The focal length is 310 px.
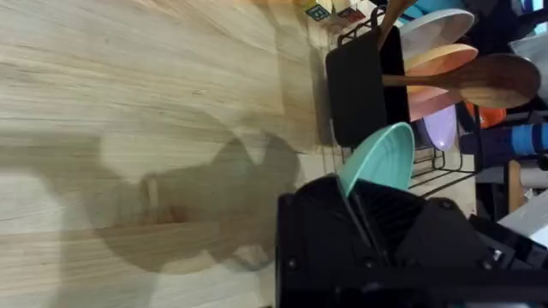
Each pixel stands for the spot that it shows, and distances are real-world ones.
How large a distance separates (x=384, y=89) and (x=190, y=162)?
28.0 cm

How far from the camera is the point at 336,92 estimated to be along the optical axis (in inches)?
17.57

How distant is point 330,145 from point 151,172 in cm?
29.3

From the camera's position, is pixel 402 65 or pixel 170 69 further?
pixel 402 65

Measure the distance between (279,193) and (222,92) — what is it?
156 mm

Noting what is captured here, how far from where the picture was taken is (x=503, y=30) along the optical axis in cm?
140.8

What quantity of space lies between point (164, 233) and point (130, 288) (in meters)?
0.06

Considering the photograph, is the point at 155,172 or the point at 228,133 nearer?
the point at 155,172

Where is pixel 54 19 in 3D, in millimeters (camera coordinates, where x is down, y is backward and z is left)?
(-123, -278, 193)

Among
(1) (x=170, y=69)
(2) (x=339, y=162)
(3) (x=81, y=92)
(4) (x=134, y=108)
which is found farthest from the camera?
(2) (x=339, y=162)

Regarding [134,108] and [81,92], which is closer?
[81,92]

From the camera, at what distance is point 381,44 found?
0.40 meters

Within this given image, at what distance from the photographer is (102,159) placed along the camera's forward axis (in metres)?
0.29

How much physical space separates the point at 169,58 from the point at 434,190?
658mm

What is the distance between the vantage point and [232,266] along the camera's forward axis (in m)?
0.38

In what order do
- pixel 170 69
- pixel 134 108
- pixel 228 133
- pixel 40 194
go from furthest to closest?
pixel 228 133, pixel 170 69, pixel 134 108, pixel 40 194

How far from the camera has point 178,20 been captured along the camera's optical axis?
1.162 ft

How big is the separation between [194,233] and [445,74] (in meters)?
0.35

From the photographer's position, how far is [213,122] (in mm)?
374

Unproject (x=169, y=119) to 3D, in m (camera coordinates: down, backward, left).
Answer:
(-0.041, -0.340, 0.111)

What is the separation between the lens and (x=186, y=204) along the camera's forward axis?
0.34 metres

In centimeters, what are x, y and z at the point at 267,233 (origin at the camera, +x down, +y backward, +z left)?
(10.2, -41.5, 0.5)

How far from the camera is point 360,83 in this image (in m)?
0.41
